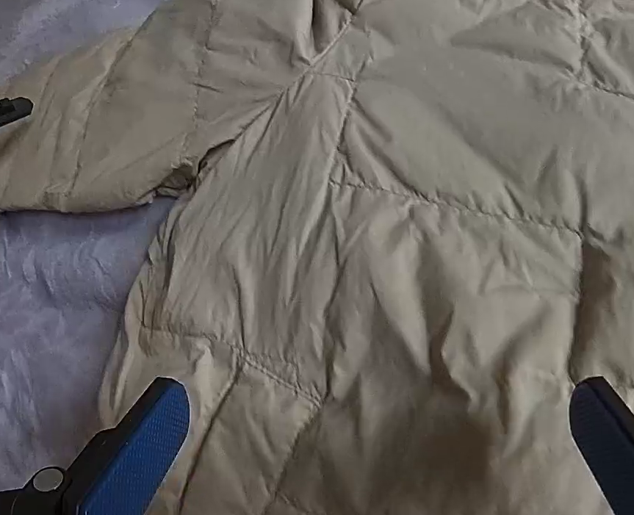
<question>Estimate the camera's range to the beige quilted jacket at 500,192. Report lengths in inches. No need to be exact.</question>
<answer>6 inches</answer>
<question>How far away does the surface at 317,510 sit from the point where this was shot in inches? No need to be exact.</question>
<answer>6 inches</answer>
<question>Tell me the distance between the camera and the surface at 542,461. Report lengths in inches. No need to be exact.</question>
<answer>5 inches</answer>
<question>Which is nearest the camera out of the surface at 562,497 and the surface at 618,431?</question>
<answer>the surface at 618,431</answer>
